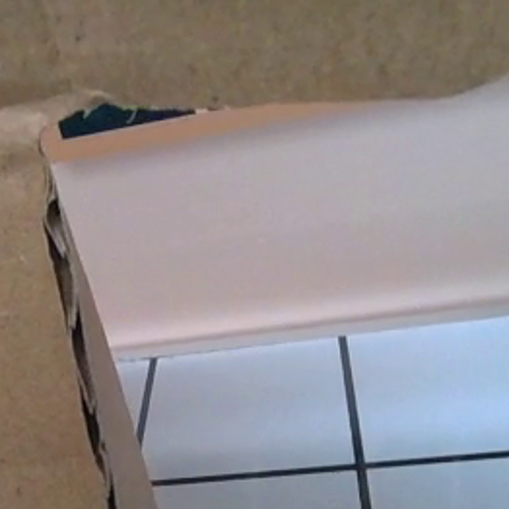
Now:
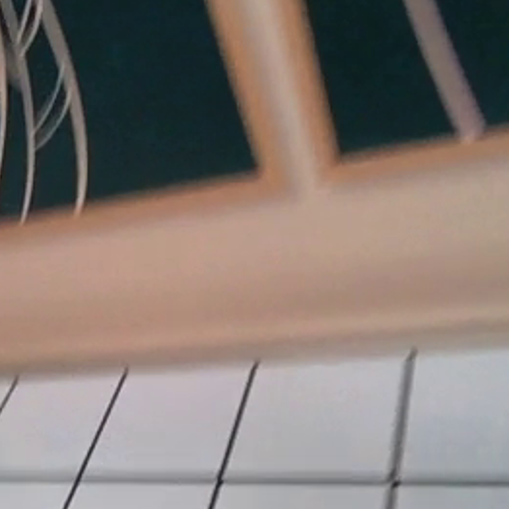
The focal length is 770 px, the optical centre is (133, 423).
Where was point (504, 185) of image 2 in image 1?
[236, 167]
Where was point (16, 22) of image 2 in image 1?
out of view
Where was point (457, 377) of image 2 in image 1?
[203, 377]
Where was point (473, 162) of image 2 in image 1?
[203, 139]
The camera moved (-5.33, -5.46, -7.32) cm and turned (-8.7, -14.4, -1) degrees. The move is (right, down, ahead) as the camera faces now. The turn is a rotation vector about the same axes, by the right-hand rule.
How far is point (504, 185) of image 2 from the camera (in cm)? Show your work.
In image 1: (236, 167)
Lens distortion: small
With the camera's turn undone = (236, 167) rotated by (8.7, 14.4, 1) degrees = (466, 8)
Disparity in y = 8 − 185 = -177 px
Pixels from centre = 8 − 423 = -415 px
Depth = (focal length × move down − pixels from centre × move ahead) / disparity = (770 × (-5.46) − (-415) × (-7.32)) / (-177) = (-4204.2 − 3037.8) / (-177) = -7242 / (-177) = 40.9 cm
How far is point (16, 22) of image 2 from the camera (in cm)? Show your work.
In image 1: out of view, so can't triangulate
Depth by eye ≈ 43.3 cm
